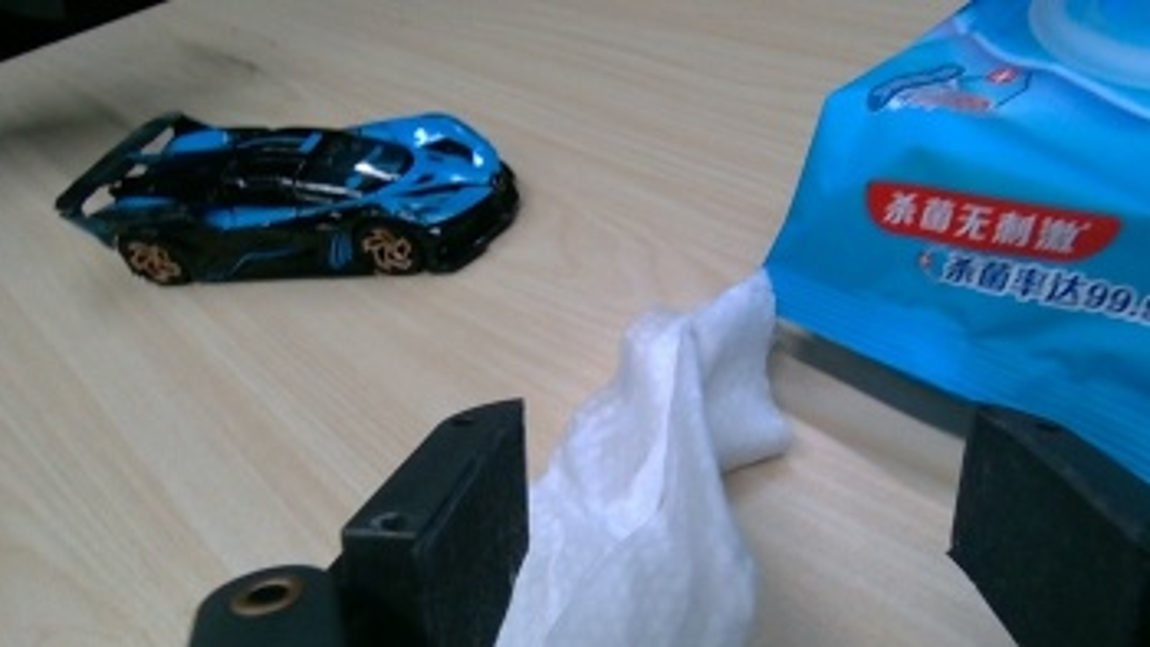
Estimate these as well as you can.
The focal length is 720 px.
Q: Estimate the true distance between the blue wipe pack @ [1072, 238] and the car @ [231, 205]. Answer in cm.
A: That's roughly 25 cm.
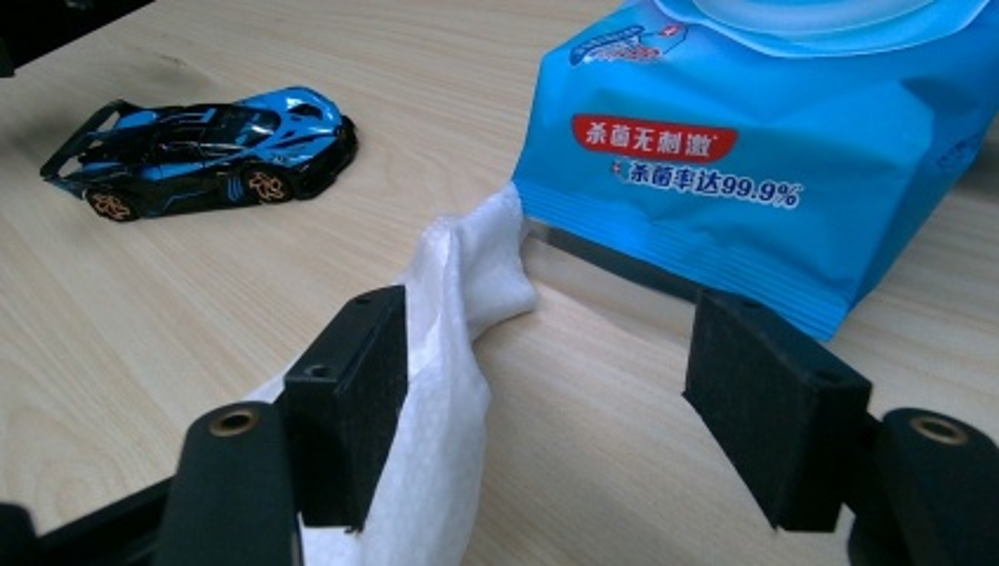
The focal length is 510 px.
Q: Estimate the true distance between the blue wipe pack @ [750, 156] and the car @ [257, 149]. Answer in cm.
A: That's roughly 21 cm.
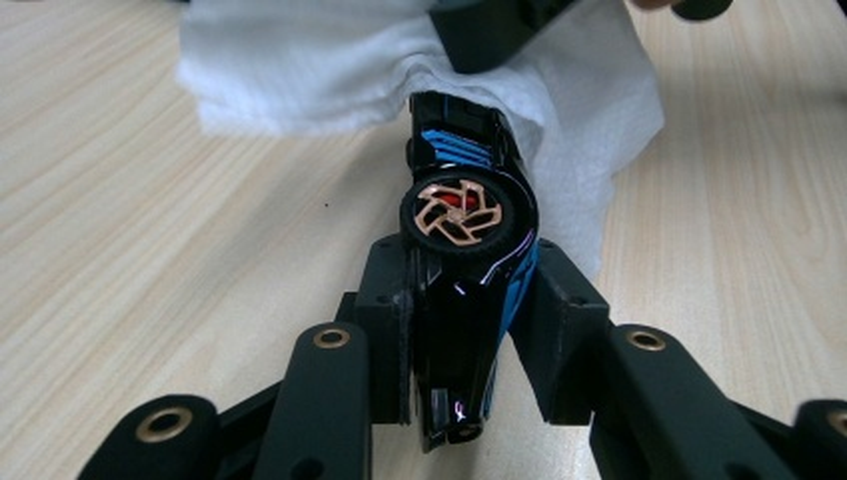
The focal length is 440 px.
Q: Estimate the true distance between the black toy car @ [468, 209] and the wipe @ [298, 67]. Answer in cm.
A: That's roughly 6 cm.
